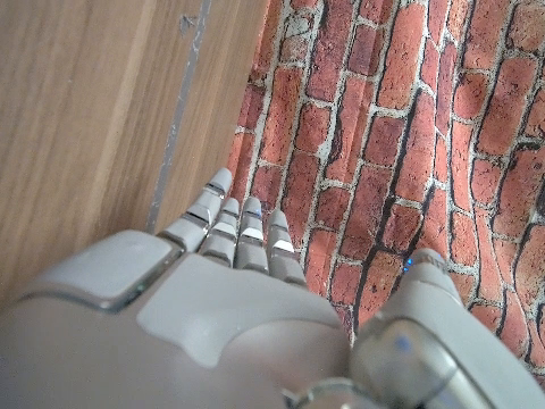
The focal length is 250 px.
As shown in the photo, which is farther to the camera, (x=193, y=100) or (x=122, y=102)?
(x=193, y=100)

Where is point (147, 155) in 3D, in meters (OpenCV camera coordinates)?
(-0.097, -0.035, 0.199)

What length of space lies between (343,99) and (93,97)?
440 mm

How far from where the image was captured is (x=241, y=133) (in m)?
0.522

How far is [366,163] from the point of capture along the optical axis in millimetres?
485

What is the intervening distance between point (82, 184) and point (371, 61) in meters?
0.509

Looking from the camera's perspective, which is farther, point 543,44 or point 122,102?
point 543,44

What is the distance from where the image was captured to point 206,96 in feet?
0.984

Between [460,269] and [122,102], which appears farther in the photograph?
[460,269]

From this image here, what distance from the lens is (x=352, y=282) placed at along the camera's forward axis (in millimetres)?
539

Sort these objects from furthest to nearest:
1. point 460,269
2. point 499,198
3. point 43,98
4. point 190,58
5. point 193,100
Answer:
1. point 499,198
2. point 460,269
3. point 193,100
4. point 190,58
5. point 43,98

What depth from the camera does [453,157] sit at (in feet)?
1.706

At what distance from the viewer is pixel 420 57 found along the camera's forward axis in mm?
471

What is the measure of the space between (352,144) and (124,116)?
412 mm

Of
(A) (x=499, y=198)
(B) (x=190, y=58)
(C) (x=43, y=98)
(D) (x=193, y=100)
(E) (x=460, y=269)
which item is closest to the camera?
(C) (x=43, y=98)

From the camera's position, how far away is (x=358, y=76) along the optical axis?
48.6cm

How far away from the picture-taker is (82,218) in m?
0.145

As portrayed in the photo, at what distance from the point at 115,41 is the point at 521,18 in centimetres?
73.4

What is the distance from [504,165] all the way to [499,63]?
19.2 cm

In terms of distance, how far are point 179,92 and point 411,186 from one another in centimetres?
42.2

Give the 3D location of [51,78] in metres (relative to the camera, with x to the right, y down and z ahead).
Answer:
(-0.094, -0.049, 0.111)

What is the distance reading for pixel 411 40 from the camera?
0.469 meters

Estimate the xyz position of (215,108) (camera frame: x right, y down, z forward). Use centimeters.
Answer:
(-7.6, -11.8, 34.3)
